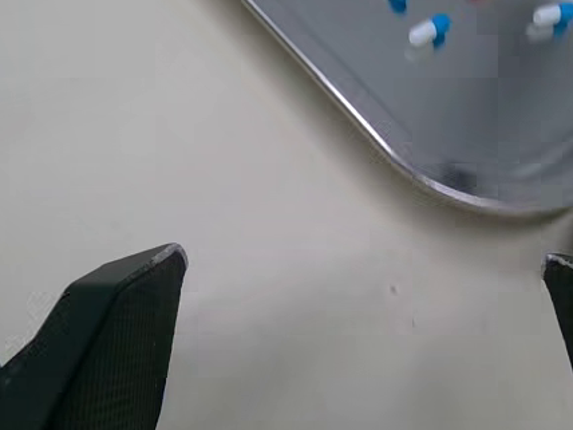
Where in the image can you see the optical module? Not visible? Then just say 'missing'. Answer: missing
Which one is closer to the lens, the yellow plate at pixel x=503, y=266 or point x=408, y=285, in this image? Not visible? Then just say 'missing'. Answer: missing
Give an estimate of the distance between point x=384, y=237 and the tray at pixel x=528, y=148. I need it in cm. Not visible? Then just say 'missing'. Answer: 6.8 cm
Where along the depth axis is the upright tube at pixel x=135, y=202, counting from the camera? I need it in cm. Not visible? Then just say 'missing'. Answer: missing
